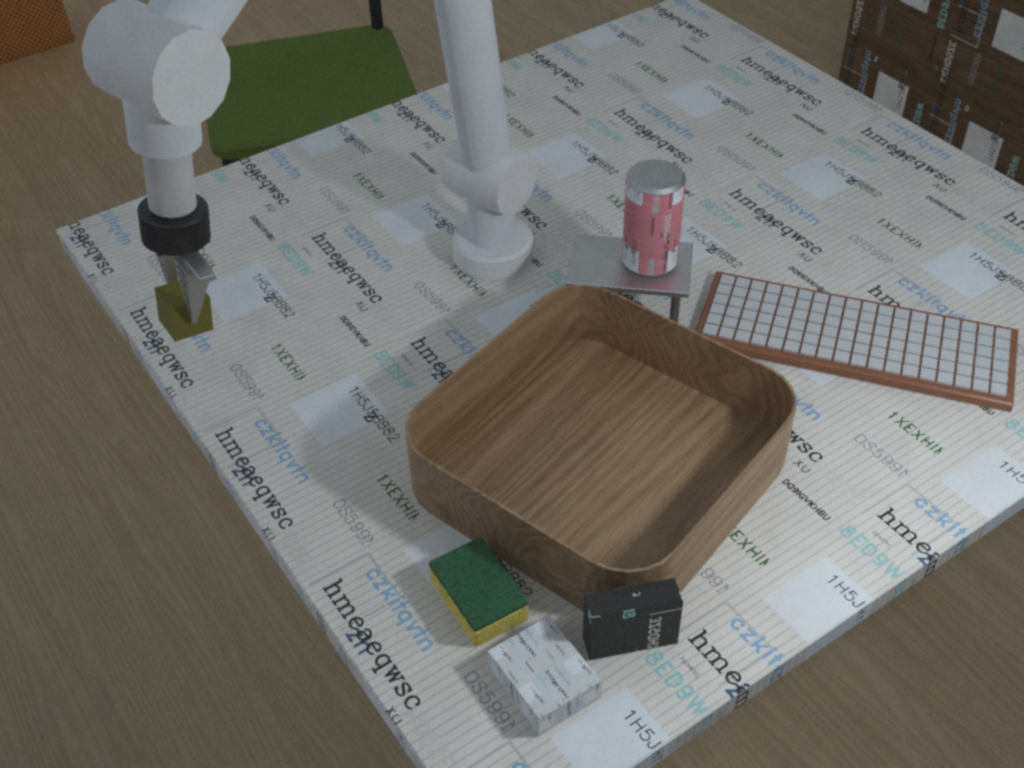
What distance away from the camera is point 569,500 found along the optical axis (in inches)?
48.07

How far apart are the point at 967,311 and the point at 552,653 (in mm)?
706

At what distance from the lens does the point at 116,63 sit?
90.6cm

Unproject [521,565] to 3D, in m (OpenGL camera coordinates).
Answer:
(0.009, -0.178, -1.154)

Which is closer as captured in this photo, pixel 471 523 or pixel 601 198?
pixel 471 523

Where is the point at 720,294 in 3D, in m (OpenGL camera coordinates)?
(0.252, 0.108, -1.424)

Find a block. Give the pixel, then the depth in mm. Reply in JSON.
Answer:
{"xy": [179, 314], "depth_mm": 1076}

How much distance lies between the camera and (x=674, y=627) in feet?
3.54

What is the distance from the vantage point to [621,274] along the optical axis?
136.9 centimetres

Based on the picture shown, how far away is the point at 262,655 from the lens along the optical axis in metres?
2.05

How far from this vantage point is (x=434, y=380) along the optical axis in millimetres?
1356

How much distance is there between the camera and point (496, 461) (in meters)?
1.26

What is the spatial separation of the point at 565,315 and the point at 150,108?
0.58 metres

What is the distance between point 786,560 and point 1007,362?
15.25 inches

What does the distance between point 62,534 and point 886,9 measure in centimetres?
230.8

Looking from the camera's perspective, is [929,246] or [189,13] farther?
[929,246]

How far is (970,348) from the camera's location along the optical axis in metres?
1.35

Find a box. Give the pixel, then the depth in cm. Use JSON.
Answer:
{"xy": [632, 618], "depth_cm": 105.3}

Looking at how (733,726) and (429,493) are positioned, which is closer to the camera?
(429,493)
